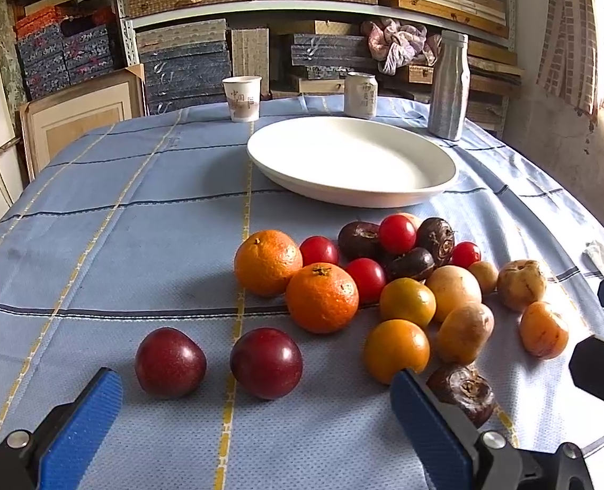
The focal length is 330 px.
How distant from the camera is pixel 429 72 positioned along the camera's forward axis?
1236 mm

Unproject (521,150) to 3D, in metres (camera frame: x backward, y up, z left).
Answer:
(-1.464, 0.555, -1.236)

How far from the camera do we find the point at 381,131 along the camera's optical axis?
46.4 cm

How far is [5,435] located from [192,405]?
0.446 ft

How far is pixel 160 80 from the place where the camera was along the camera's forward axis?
1209 millimetres

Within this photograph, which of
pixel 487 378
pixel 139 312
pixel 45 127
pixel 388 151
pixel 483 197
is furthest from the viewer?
pixel 45 127

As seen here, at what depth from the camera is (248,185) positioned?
361 millimetres

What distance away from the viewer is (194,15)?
105.7cm

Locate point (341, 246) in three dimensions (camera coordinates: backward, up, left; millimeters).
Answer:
(-259, -1, -32)

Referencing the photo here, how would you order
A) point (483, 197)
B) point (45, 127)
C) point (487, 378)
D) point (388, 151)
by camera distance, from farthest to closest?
point (45, 127) → point (388, 151) → point (483, 197) → point (487, 378)

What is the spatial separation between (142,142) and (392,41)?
1.211 metres

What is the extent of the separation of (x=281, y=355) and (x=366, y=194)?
17.4cm

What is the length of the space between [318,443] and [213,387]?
0.224 ft

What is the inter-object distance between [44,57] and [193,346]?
171.3 cm

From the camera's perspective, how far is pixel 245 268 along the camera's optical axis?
8.31 inches

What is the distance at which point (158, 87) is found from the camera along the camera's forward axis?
1.226 metres

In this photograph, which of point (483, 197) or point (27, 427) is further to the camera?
point (483, 197)

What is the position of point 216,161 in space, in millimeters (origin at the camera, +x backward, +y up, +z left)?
(-421, 116, 113)

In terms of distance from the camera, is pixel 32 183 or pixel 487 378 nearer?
pixel 487 378

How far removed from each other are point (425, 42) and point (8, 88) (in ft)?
6.417

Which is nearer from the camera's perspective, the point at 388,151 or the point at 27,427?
the point at 27,427

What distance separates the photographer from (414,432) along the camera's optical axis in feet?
0.290

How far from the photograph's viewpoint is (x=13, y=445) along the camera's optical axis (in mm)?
43
